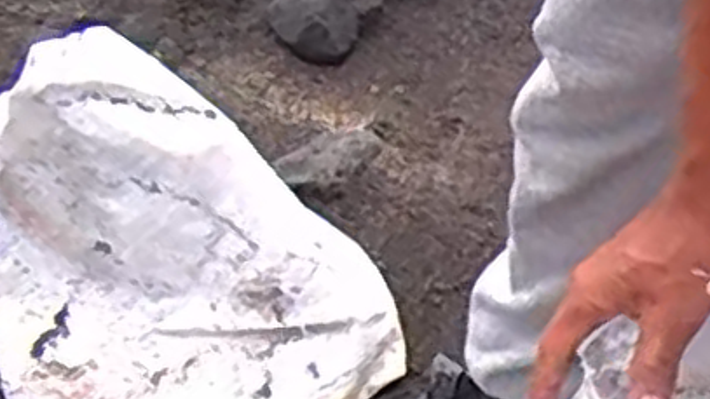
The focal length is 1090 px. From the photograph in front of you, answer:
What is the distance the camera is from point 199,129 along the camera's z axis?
3.165 ft

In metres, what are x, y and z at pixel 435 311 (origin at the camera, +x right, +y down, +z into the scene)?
(0.075, 0.106, 1.038)

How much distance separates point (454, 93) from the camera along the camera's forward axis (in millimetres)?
1258

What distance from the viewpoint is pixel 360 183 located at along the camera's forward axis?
1.146 m

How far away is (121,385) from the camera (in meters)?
0.980

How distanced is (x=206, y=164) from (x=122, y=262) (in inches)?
5.23

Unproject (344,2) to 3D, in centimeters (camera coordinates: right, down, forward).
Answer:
(-1.4, -23.4, 131.1)

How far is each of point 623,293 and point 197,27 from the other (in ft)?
2.876

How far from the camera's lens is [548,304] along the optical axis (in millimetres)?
772

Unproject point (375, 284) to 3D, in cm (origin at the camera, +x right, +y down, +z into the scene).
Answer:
(1.8, 7.6, 96.2)

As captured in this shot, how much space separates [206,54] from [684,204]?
2.791 feet

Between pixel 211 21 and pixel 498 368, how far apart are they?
677 mm

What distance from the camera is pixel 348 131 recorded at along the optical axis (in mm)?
1198

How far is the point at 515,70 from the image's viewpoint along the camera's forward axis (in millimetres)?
1276

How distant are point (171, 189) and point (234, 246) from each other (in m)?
0.077

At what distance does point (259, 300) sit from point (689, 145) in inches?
20.94

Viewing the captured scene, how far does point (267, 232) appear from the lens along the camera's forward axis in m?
0.964

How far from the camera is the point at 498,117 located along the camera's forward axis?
123.0cm
